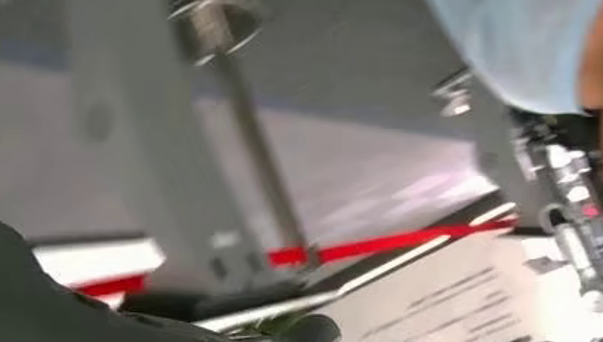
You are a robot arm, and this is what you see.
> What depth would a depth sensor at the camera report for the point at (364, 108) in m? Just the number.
2.98
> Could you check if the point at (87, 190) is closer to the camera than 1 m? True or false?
false
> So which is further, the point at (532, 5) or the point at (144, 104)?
point at (144, 104)
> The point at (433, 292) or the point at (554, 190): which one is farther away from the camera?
point at (433, 292)
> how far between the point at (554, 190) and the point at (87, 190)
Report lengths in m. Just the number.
1.93
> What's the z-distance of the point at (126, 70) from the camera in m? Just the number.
1.50
